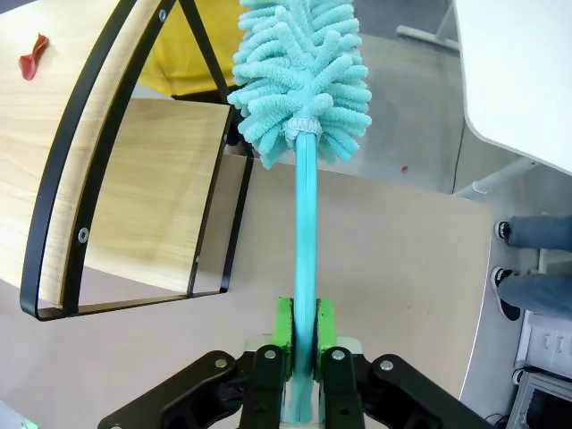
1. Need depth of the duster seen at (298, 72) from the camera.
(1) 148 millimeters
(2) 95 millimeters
1
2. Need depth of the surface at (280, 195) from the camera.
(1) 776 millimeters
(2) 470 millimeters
2
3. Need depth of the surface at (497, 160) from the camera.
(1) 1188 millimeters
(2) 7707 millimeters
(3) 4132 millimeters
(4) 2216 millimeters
1
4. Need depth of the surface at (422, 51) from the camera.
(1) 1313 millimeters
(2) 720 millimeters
1
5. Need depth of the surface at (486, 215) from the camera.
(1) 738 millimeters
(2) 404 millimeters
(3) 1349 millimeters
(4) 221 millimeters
2
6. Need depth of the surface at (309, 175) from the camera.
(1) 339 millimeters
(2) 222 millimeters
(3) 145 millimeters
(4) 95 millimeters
3
